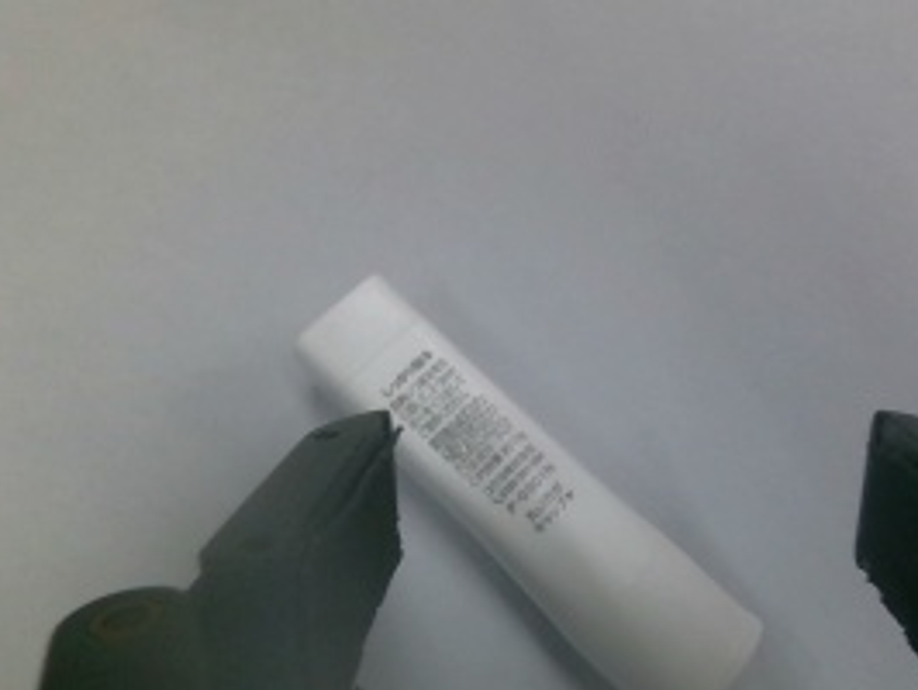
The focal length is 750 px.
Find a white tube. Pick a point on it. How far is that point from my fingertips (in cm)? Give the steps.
Where the fingertips would meet: pixel (620, 457), depth ~ 11.2 cm
White tube: pixel (640, 612), depth ~ 11.6 cm
Ahead = object depth - fingertip depth = 11.6 - 11.2 = 0.4 cm
Right of the fingertips ~ 0.3 cm
Down from the fingertips ~ 2.4 cm
Total distance = sqrt(ahead**2 + right**2 + down**2) = sqrt(0.4**2 + 0.3**2 + 2.4**2) = 2.5 cm
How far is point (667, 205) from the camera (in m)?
0.161
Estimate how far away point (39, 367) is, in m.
0.135
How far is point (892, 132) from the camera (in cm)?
17.5
